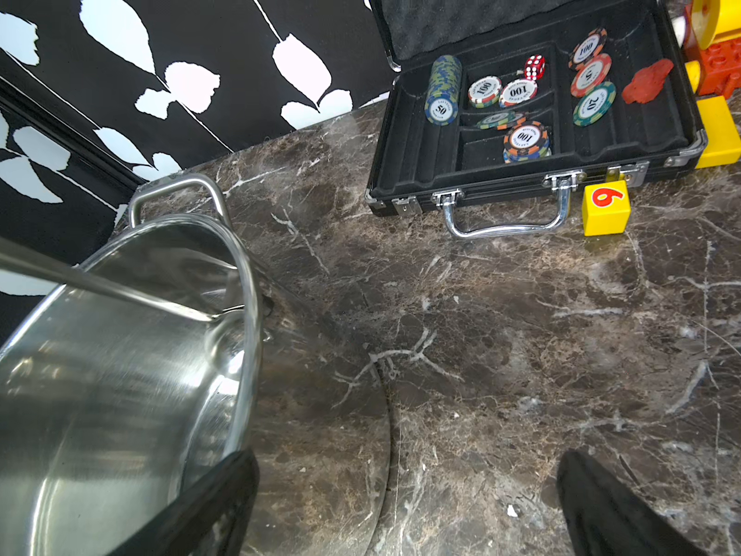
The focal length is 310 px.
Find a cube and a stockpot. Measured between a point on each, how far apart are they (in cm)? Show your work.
Cube: pixel (604, 207), depth ≈ 23.3 cm
Stockpot: pixel (84, 408), depth ≈ 24.7 cm
Gap in the image plane ≈ 43.0 cm
Depth gap = 24.7 − 23.3 = 1.4 cm
Distance = √(gap in the image plane² + depth gap²) = √(43.0² + 1.4²) = 43.0 cm
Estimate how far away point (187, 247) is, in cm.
22.2
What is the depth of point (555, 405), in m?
0.223
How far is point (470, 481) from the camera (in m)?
0.222
